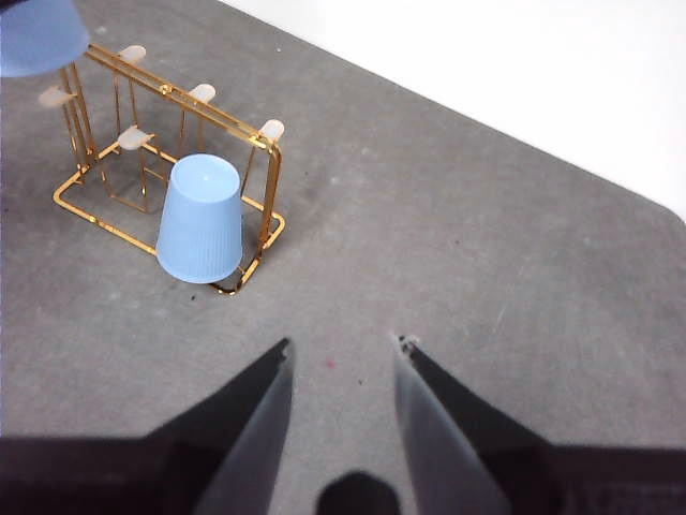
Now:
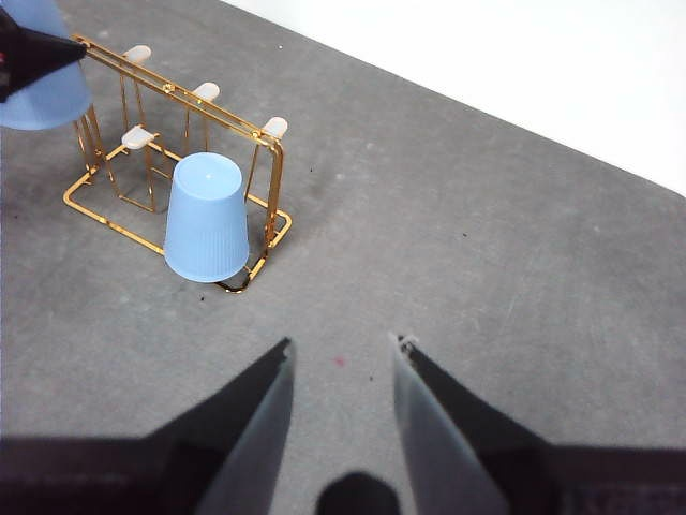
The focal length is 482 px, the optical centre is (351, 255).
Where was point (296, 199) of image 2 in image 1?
[290, 201]
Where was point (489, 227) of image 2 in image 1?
[481, 235]
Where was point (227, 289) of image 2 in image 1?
[220, 289]
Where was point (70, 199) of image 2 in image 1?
[60, 198]
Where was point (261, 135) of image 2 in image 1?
[259, 138]
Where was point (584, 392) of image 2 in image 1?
[571, 401]
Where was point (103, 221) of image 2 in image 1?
[93, 220]
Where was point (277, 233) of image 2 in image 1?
[270, 234]
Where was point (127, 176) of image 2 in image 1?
[118, 176]
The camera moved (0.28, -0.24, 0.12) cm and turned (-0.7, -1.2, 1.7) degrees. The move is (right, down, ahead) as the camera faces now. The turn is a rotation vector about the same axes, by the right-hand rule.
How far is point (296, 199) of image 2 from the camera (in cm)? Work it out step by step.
Same point in image 1: (290, 201)
Lens distortion: small
Without the rotation = (290, 201) rotated by (0.7, 1.2, -1.7) degrees = (298, 197)
Parallax in x = 298 − 296 = 2 px, too small to triangulate
Estimated depth ≈ 61.3 cm
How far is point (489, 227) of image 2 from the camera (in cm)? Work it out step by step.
Same point in image 1: (481, 235)
Lens distortion: small
Without the rotation = (481, 235) rotated by (0.7, 1.2, -1.7) degrees = (491, 225)
Parallax in x = 491 − 489 = 2 px, too small to triangulate
Estimated depth ≈ 66.6 cm
